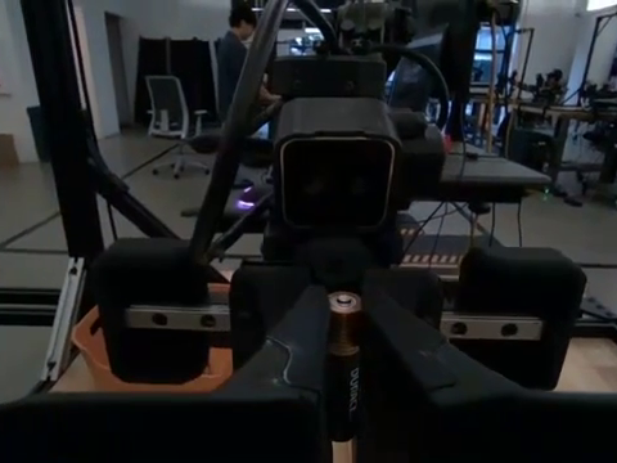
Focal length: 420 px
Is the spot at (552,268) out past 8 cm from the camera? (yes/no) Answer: yes
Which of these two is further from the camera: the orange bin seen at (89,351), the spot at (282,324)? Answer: orange bin seen at (89,351)
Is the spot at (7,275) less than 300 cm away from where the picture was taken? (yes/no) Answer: yes
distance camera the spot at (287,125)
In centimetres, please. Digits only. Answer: 16.5
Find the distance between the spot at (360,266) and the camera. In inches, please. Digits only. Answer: 6.7
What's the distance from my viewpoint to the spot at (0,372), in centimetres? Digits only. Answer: 48.7
